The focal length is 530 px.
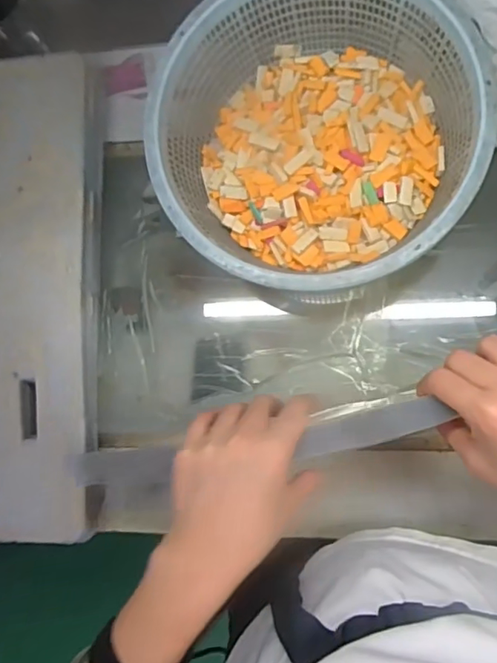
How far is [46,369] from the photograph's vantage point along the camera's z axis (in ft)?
1.540

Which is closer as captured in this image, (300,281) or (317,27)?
(300,281)

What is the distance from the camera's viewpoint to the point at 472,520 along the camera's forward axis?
0.439 metres

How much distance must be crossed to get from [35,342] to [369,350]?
292mm

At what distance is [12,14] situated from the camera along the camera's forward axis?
1.869 ft

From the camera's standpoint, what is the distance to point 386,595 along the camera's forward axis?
0.341 m

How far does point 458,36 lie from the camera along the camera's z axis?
383 millimetres

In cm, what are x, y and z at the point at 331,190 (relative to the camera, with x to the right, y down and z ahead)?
(7.3, -12.1, 45.3)

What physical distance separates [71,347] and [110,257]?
0.385 feet

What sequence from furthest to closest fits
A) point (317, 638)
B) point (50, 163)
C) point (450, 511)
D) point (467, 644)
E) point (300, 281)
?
point (50, 163)
point (450, 511)
point (300, 281)
point (317, 638)
point (467, 644)

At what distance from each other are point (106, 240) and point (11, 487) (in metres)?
0.240

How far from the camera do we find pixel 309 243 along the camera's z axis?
0.450 m

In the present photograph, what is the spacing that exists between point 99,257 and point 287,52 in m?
0.257

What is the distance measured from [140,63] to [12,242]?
8.96 inches

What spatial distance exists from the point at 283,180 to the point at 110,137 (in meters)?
0.194

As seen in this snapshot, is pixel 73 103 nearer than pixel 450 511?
No

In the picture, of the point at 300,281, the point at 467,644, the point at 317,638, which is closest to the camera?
the point at 467,644

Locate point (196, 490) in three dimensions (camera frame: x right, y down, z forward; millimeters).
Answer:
(-28, 90, 305)

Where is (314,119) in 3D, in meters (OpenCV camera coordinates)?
(0.059, -0.187, 0.466)

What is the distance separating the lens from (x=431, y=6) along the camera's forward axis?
1.284ft

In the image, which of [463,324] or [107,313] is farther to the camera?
[107,313]

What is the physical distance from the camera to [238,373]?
0.502m

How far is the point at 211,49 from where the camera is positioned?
17.85 inches
